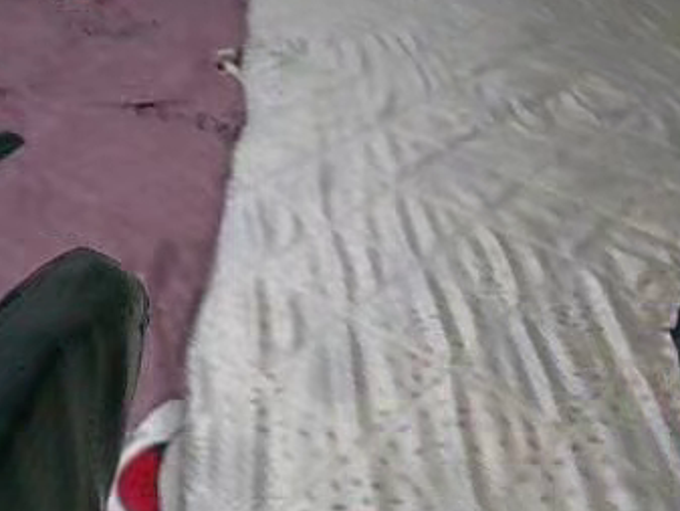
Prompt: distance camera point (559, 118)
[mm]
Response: 977 mm

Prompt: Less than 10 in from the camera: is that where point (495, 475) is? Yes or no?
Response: No

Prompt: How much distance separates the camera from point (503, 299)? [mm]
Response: 691 mm

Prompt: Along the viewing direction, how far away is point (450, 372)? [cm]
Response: 61.8 cm

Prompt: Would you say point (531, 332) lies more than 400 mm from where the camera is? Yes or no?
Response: Yes

